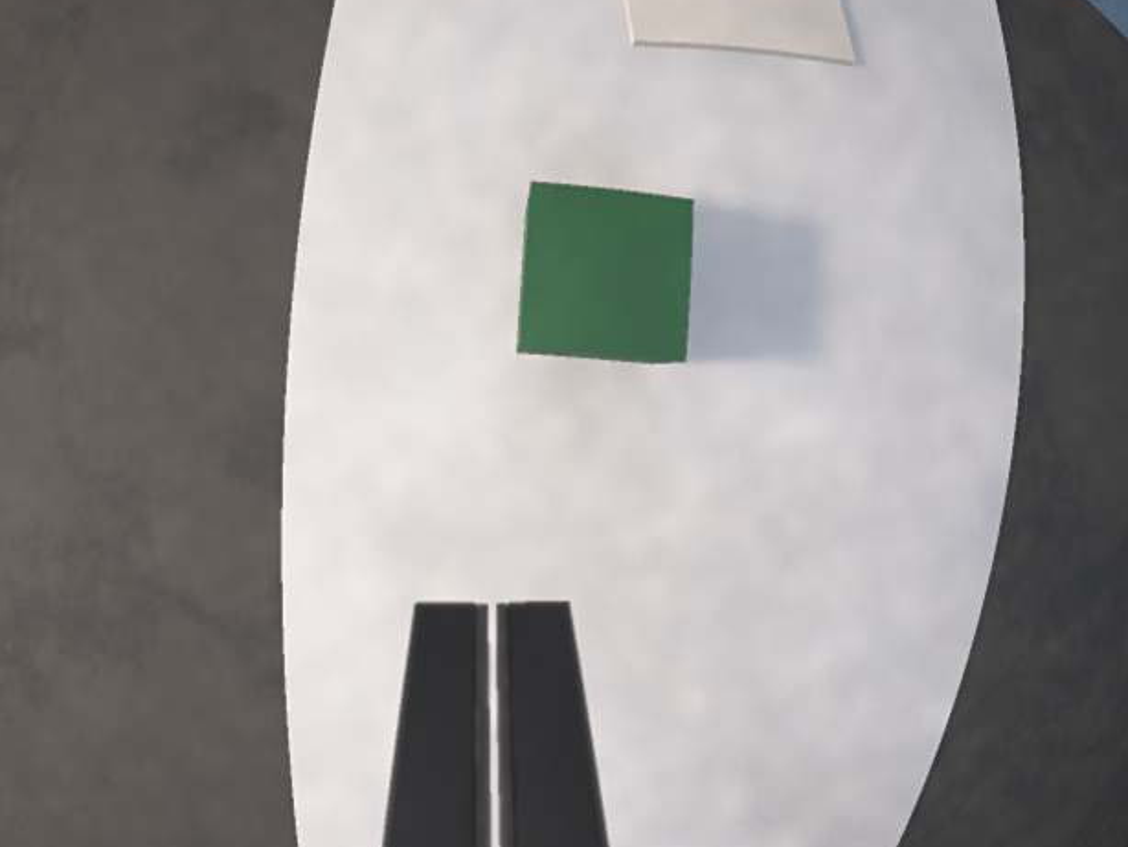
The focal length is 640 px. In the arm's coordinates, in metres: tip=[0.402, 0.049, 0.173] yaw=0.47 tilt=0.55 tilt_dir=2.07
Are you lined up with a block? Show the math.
Block: pixel (605, 274)
Going straight down, the gripper lands at: (496, 495)
Gap right in the picture ~ 0.030 m
Gap up in the picture ~ 0.066 m
Picture right, in the arm's axes = (cos(yaw), sin(yaw)) = (cos(0.47), sin(0.47)) = (0.892, 0.453)
Picture up, in the arm's axes = (-sin(yaw), cos(yaw)) = (-0.453, 0.892)
Move = gap right * picture right + gap up * picture up = 0.030 * (0.892, 0.453) + 0.066 * (-0.453, 0.892) = (-0.003, 0.072) m
New position = tip + move = (0.402, 0.049) + (-0.003, 0.072) = (0.399, 0.121) m
Distance to move = sqrt((-0.003)**2 + 0.072**2) = 0.072 m
Lined up (within 0.02 m)? 0.072 >= 0.02, so no
